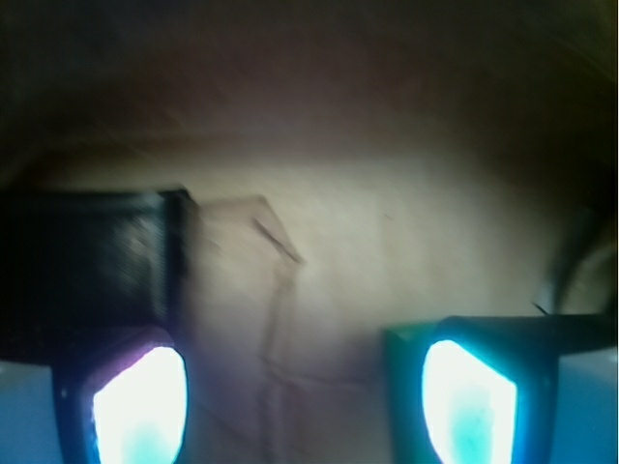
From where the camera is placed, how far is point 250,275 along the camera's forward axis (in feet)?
0.33

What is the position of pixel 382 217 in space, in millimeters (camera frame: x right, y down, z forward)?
(29, -7, 105)

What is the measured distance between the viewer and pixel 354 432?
3.73 inches

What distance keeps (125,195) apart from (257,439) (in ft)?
0.28

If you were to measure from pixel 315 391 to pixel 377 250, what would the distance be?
0.05 metres

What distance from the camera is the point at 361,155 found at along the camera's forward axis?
0.11 metres

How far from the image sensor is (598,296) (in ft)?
0.35

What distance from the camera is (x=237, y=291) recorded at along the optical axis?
98 millimetres

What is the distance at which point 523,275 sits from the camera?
10.6cm

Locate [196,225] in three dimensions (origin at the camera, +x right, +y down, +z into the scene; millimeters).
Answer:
(-31, -3, 100)

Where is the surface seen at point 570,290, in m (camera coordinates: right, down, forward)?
(0.099, 0.019, 0.107)

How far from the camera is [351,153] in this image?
10.7cm

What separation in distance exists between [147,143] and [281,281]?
6.2 centimetres

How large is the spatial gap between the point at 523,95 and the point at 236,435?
0.513 ft

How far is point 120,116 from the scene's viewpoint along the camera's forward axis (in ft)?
0.34

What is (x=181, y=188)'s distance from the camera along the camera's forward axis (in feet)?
0.33

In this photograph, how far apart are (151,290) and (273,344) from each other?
40mm

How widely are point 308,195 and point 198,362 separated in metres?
0.06
